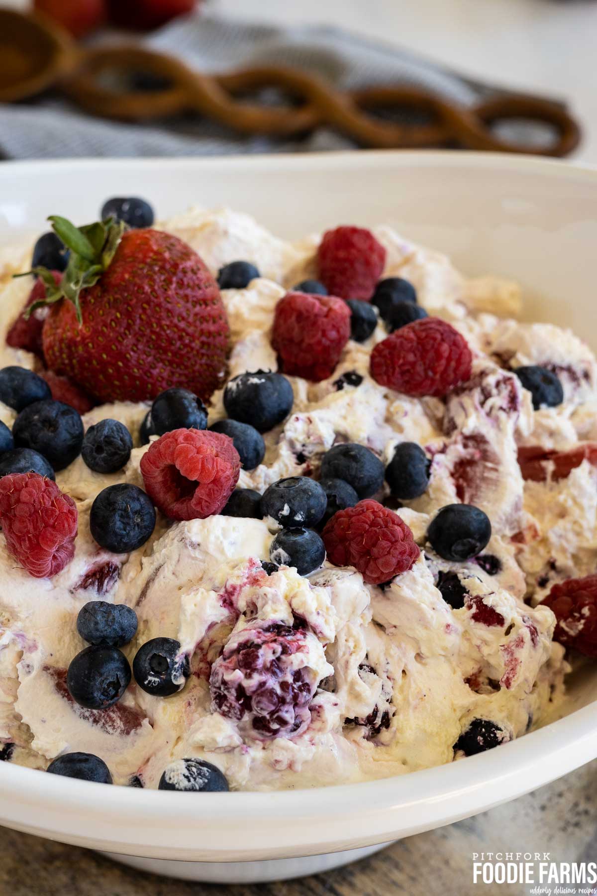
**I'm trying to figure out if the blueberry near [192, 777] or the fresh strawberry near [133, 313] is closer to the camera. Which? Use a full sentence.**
In this photo, of the blueberry near [192, 777] and the fresh strawberry near [133, 313], the one closer to the camera is the blueberry.

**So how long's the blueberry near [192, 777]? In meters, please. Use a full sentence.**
Taking its longest dimension, the blueberry near [192, 777] measures about 0.013 meters.

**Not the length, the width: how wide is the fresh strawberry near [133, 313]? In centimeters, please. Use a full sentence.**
A grasp on the fresh strawberry near [133, 313] requires a jaw opening of about 4.5 centimeters.

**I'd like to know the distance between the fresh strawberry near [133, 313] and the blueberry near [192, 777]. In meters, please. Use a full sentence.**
The Euclidean distance from the fresh strawberry near [133, 313] to the blueberry near [192, 777] measures 0.120 meters.

